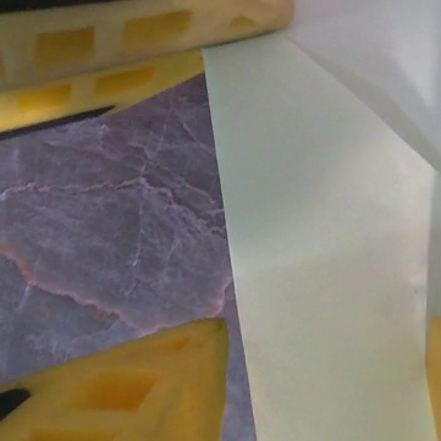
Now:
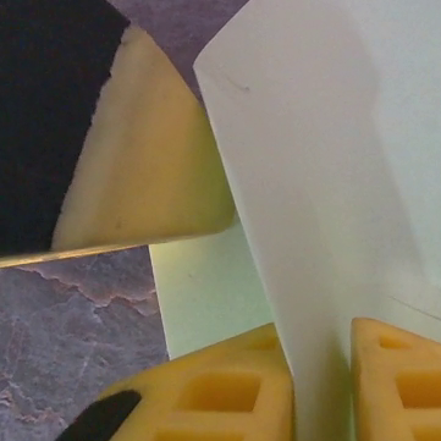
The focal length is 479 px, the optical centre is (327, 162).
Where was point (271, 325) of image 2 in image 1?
moved
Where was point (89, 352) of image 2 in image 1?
hidden
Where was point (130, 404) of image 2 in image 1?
on the gripper
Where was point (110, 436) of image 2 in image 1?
on the gripper
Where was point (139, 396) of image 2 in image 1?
on the gripper
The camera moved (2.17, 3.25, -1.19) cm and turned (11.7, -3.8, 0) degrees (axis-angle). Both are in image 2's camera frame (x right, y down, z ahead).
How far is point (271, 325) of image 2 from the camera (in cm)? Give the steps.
In image 1: it moved, so can't triangulate
Depth by eye ≈ 8.6 cm
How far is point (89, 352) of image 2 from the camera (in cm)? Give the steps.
In image 1: hidden, so can't triangulate
Depth by eye ≈ 12.6 cm
